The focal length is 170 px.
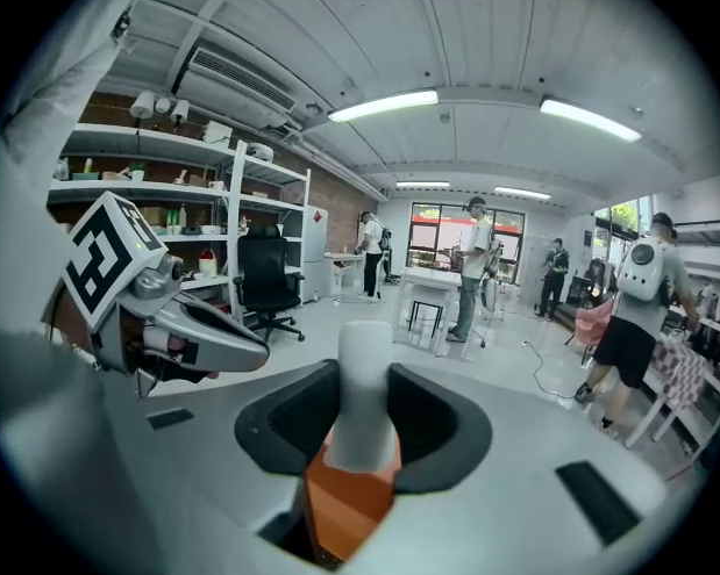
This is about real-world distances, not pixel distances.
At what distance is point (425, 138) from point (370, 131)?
0.883 metres

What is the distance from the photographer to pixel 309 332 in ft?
6.353

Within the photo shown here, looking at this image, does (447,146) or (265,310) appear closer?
(265,310)

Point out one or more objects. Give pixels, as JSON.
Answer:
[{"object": "cylinder", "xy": [364, 382]}, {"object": "orange box", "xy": [342, 510]}]

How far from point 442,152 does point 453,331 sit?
2991 mm

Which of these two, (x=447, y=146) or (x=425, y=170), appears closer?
(x=447, y=146)

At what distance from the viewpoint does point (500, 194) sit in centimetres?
340.9

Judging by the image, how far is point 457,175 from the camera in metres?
3.130

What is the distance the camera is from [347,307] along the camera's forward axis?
2.795 metres

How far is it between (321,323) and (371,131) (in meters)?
2.993

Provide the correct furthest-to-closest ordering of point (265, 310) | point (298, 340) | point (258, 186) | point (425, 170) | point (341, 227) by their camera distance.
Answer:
1. point (341, 227)
2. point (425, 170)
3. point (258, 186)
4. point (298, 340)
5. point (265, 310)

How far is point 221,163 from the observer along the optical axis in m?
1.360

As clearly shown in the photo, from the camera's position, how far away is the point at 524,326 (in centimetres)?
224.7

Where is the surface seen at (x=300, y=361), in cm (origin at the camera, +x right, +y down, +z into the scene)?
(-51.8, 65.5, 143.9)

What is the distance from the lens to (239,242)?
150.8 centimetres

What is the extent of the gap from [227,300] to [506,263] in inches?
236.44

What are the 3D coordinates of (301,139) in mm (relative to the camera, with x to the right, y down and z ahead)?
(-866, -2149, 2007)

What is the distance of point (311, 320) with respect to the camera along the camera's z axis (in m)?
2.236
